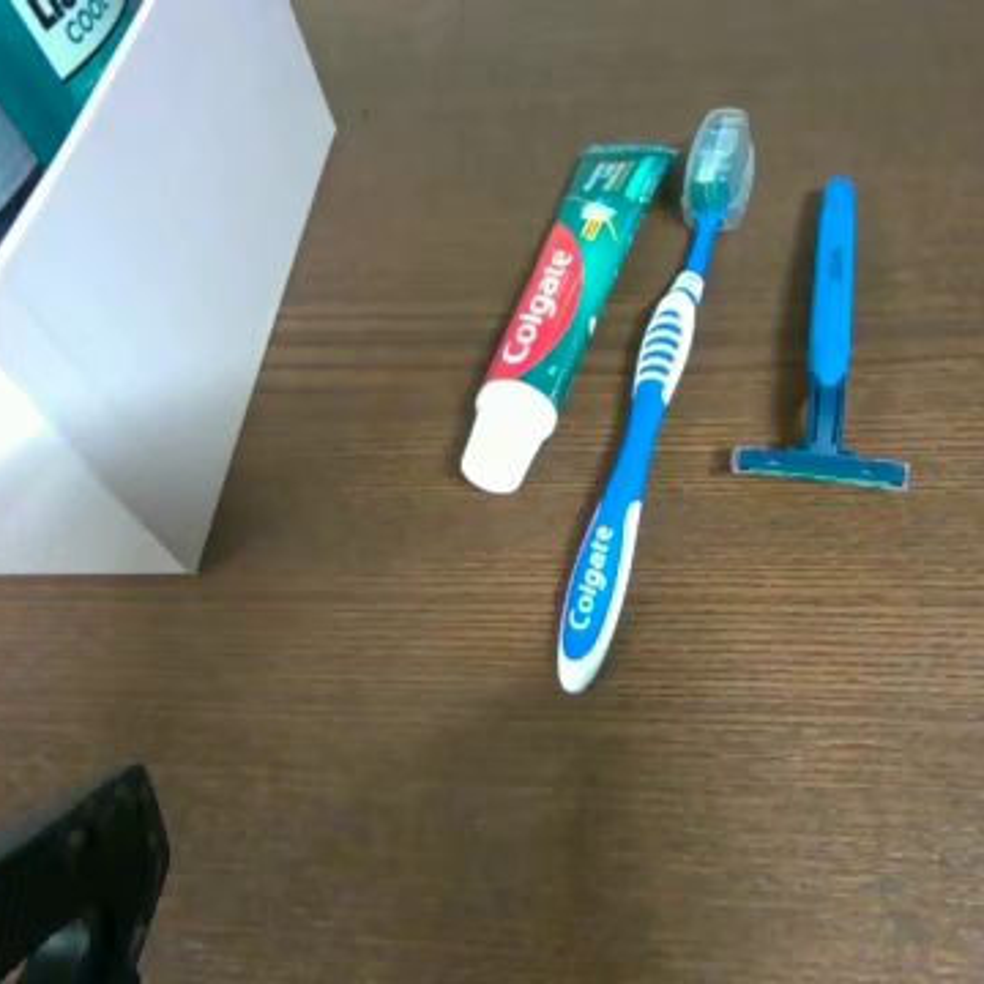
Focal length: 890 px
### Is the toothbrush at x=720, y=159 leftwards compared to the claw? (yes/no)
No

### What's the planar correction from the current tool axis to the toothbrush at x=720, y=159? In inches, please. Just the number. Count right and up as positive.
[1.5, 2.0]

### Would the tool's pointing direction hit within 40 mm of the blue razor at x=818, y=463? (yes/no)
No

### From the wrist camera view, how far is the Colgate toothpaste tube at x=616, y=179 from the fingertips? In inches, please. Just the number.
9.2

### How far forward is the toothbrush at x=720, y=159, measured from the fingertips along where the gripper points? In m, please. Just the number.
0.217

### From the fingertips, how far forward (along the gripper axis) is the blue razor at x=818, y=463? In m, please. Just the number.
0.135

